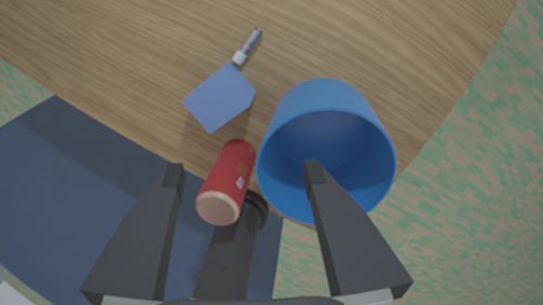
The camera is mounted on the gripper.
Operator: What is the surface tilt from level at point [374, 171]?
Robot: 87 degrees
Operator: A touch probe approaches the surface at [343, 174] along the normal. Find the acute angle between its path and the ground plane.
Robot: 3 degrees
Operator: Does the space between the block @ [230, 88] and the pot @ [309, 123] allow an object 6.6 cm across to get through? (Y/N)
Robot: N
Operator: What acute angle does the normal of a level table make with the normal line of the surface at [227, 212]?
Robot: 0 degrees
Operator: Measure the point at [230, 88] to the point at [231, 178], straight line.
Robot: 10.6 cm
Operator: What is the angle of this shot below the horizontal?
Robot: 58 degrees
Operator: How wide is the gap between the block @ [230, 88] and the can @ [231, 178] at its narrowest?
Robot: 3.6 cm
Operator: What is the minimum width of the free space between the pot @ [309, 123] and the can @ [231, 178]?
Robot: 2.9 cm
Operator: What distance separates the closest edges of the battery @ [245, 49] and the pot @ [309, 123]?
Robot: 7.0 cm
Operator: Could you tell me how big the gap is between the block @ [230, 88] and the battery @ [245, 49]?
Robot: 0.7 cm
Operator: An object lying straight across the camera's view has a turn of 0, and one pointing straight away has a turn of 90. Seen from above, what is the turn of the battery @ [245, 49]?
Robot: 54 degrees
